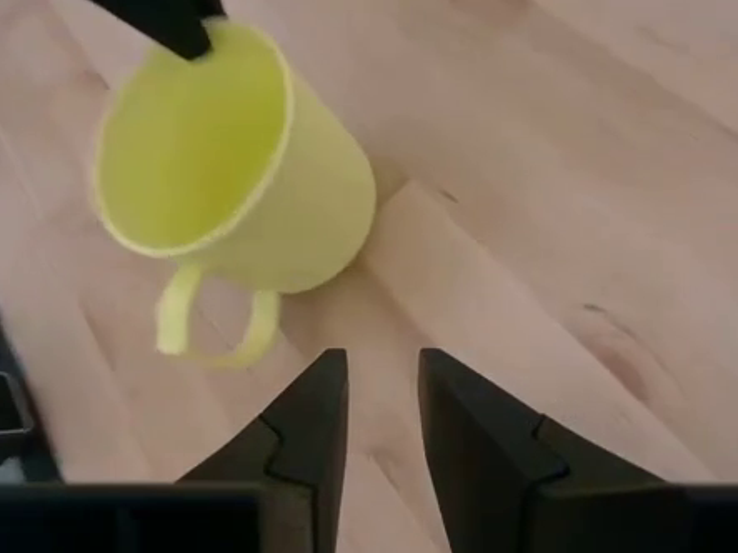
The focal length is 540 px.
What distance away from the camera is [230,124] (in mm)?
213

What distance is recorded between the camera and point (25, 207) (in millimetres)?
343

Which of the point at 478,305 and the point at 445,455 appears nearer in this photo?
the point at 445,455

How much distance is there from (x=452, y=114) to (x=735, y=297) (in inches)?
5.15

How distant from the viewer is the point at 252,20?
30.6 centimetres

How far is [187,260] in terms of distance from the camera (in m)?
0.171

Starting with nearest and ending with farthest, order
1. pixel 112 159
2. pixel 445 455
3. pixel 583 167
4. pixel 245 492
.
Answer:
1. pixel 245 492
2. pixel 445 455
3. pixel 112 159
4. pixel 583 167

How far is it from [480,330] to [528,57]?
12.1 centimetres

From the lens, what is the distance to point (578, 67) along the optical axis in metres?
0.228

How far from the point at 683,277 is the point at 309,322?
14.8cm

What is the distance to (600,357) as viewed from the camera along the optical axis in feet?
0.649

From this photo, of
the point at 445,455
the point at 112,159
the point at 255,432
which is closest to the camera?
the point at 255,432

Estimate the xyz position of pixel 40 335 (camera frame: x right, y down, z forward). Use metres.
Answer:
(-0.195, 0.035, 0.308)

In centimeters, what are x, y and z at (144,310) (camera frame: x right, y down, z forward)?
(-12.1, 1.8, 28.3)

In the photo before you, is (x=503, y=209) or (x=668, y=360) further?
(x=503, y=209)

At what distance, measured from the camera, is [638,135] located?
212 millimetres

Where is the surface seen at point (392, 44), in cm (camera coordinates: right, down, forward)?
(1.1, -11.4, 26.5)

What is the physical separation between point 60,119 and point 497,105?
0.951 feet

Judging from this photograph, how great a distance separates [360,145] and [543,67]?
0.087m

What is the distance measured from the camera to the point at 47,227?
1.082ft

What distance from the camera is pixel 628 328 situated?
19.7 centimetres

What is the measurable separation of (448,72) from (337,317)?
0.124 meters

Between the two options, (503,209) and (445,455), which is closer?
(445,455)
